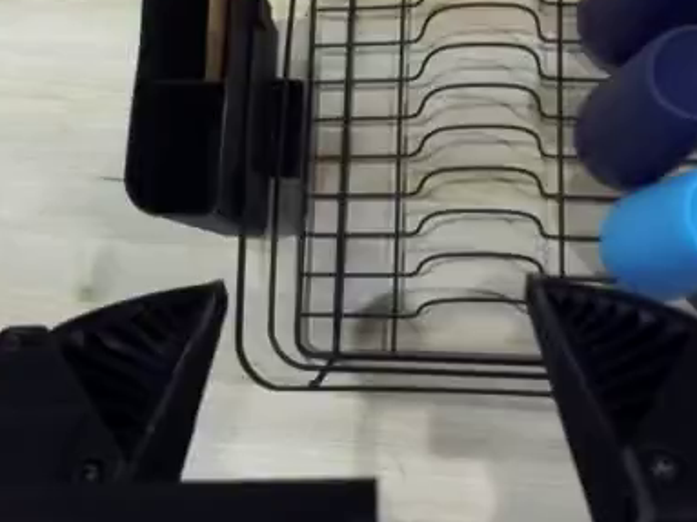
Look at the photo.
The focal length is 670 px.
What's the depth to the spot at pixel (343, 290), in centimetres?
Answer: 46.0 cm
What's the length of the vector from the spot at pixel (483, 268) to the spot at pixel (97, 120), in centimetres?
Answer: 30.3 cm
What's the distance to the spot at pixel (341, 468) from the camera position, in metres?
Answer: 0.448 m
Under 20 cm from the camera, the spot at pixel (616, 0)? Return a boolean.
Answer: false
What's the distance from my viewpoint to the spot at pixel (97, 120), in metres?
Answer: 0.496 m
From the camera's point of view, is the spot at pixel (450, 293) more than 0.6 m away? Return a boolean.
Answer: false
